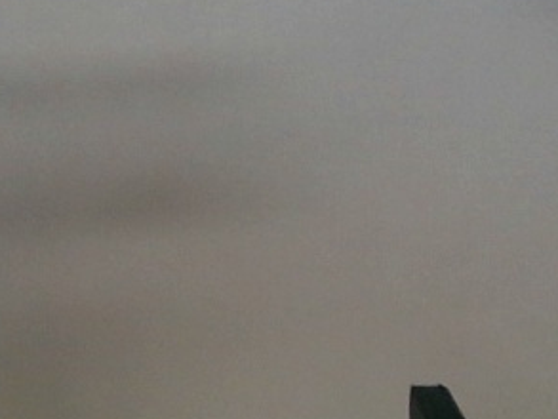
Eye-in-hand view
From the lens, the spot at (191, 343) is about 27.2 in away.
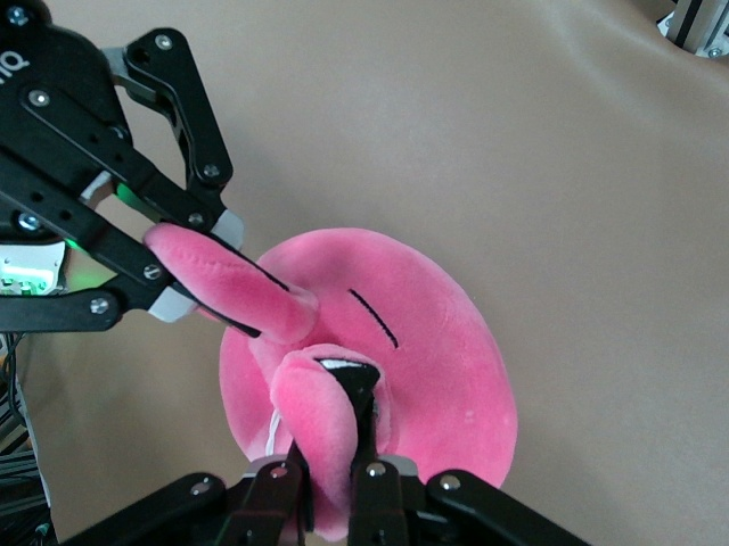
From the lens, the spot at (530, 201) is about 20.9 in away.
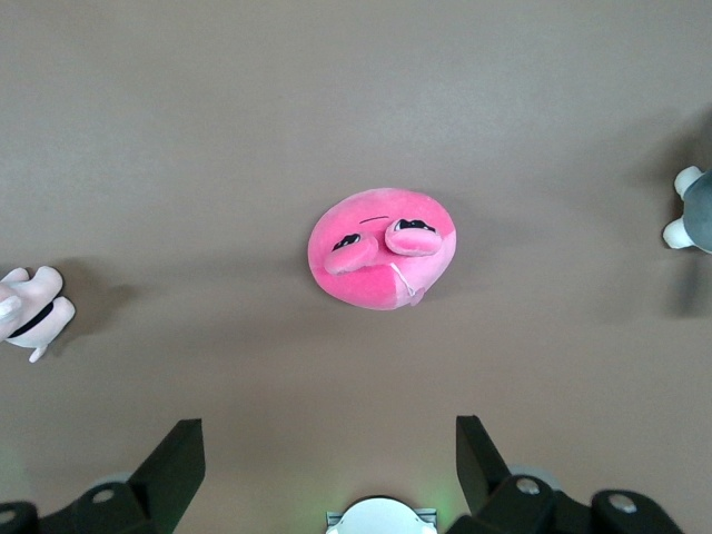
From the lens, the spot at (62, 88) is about 23.7 in away.
